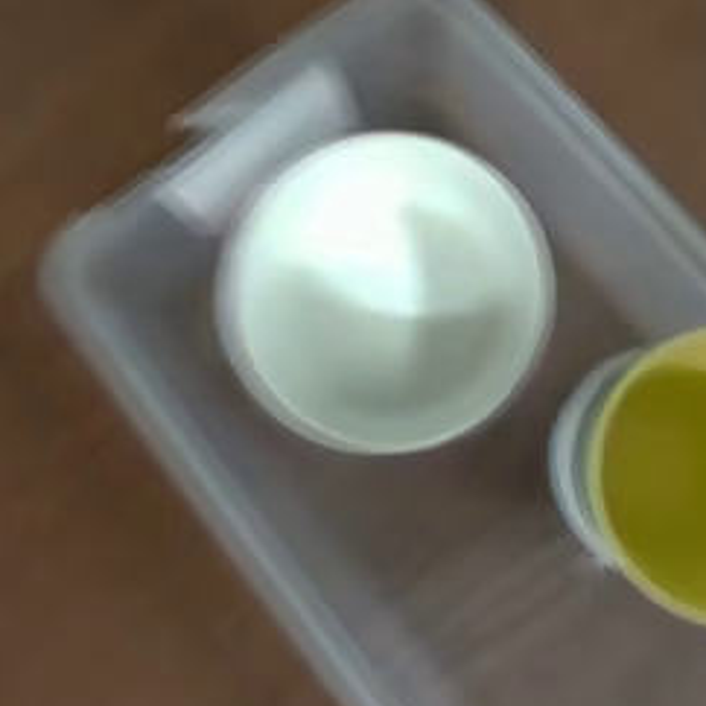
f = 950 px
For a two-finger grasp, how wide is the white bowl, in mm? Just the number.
121
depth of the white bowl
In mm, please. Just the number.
377
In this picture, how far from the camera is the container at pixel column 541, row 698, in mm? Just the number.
391
